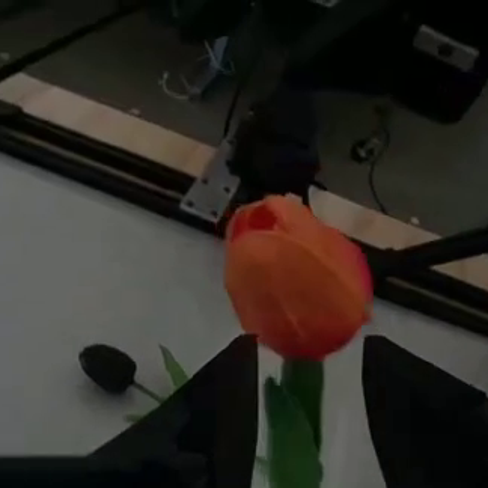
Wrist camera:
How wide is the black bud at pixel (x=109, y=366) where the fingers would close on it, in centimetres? 3.0cm
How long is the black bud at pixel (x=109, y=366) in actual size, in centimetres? 4.4cm
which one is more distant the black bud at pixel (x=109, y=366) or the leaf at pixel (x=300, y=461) the black bud
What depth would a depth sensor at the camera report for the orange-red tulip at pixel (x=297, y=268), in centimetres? 10.2cm
